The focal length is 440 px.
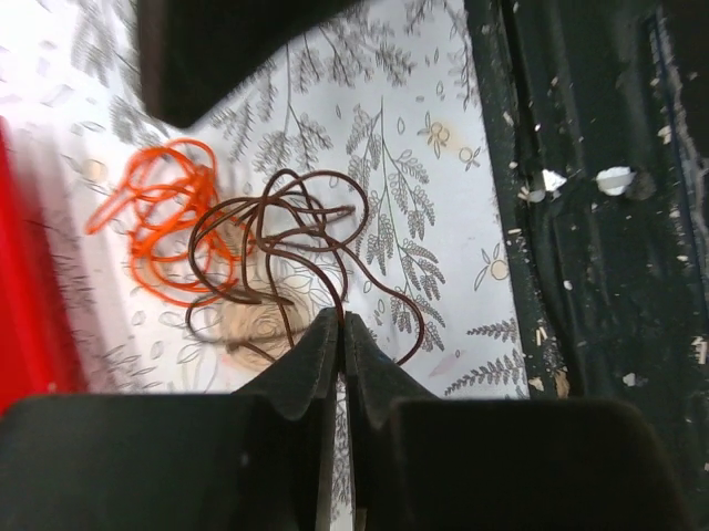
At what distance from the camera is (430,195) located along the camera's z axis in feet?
0.61

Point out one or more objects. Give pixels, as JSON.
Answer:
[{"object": "dark brown cable", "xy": [294, 237]}]

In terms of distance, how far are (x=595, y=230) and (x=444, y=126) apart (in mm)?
83

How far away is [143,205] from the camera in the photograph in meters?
0.18

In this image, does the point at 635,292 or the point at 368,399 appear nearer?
the point at 368,399

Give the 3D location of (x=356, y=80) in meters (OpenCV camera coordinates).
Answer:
(0.004, -0.081, 0.185)

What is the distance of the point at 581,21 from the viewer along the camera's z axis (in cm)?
19.1

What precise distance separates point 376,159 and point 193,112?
110mm

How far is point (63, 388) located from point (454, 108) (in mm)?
189

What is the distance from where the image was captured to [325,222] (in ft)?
0.61

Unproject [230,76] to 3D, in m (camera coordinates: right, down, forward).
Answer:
(-0.022, -0.038, 0.084)

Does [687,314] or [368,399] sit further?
[687,314]

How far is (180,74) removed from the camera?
0.07 m

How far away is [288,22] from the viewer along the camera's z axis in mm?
81

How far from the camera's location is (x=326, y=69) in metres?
0.18

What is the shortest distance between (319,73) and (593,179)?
13.0 centimetres

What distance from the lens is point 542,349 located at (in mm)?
203
